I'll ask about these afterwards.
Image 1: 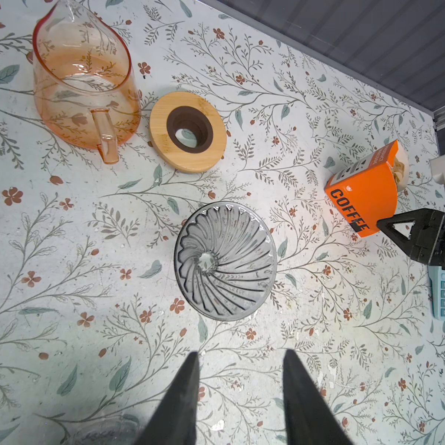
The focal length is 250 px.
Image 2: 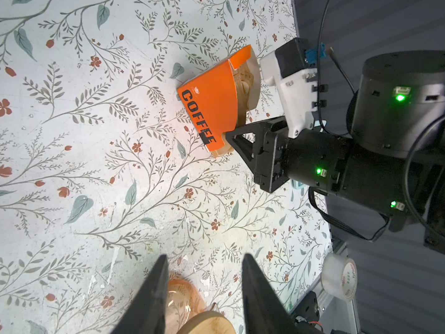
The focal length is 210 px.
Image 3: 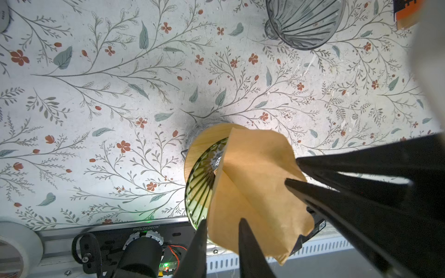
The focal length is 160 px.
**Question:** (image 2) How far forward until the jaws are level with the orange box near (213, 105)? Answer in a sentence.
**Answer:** Ignoring sideways offset, the orange box near (213, 105) is ahead of the fingertips along the approach axis by 22.6 centimeters.

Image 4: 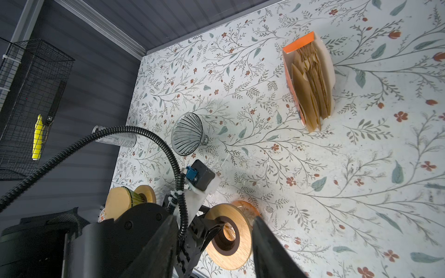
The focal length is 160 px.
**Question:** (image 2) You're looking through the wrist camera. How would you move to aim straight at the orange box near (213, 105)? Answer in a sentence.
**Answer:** The end effector points straight at the orange box near (213, 105) after shifting 1.6 centimeters right and 0.4 centimeters up.

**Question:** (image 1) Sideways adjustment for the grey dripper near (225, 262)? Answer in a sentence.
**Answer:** Measured left/right from the fingertips, the grey dripper near (225, 262) sits 1.4 centimeters left.

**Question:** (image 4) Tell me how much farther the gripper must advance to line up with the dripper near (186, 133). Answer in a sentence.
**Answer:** For the fingertips to be even with the dripper near (186, 133), the arm must advance 35.1 centimeters.

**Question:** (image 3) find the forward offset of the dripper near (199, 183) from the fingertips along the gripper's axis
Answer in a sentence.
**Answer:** The approach depth from the fingertips to the dripper near (199, 183) is about 5.0 centimeters.

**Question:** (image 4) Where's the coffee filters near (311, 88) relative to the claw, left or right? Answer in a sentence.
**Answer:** Horizontally, the coffee filters near (311, 88) are offset from the gripper to the right.

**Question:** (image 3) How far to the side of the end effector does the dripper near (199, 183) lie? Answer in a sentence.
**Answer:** The lateral shift required before the jaws line up with the dripper near (199, 183) is 1.9 centimeters left.

